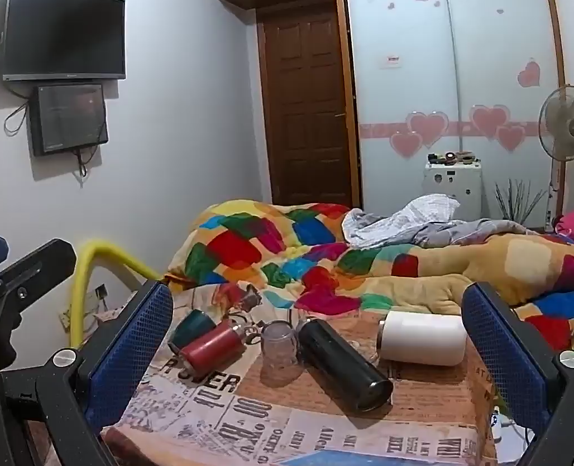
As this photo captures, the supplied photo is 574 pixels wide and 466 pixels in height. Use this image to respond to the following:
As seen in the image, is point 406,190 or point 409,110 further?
point 406,190

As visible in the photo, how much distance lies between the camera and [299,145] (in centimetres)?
307.7

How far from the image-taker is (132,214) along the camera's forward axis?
174.7 cm

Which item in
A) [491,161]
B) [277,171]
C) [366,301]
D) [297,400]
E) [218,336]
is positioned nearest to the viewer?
[297,400]

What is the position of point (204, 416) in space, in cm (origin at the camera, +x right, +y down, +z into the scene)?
(-13.2, 29.0, 47.9)

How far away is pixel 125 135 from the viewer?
1654 mm

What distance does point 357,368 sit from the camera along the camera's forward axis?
0.464 meters

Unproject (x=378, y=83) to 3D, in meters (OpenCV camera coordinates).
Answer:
(0.613, -0.999, 2.109)

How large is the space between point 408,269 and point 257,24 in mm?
2826

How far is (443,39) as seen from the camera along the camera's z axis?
6.031 ft

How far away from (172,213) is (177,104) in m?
0.703

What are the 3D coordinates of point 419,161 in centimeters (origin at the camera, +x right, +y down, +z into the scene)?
(89.5, -47.3, 218.9)

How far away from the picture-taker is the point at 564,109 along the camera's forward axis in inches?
50.93

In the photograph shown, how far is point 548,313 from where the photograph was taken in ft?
2.006

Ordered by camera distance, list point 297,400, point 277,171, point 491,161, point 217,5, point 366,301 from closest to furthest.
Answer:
point 297,400 → point 366,301 → point 491,161 → point 217,5 → point 277,171

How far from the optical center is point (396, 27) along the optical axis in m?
1.920

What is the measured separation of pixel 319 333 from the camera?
0.552 m

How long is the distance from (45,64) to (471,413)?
168.4cm

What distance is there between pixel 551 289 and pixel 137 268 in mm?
1735

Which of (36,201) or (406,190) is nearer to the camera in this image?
(36,201)

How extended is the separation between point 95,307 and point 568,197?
9.602ft

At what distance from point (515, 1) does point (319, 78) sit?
1777 millimetres

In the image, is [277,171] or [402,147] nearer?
[402,147]
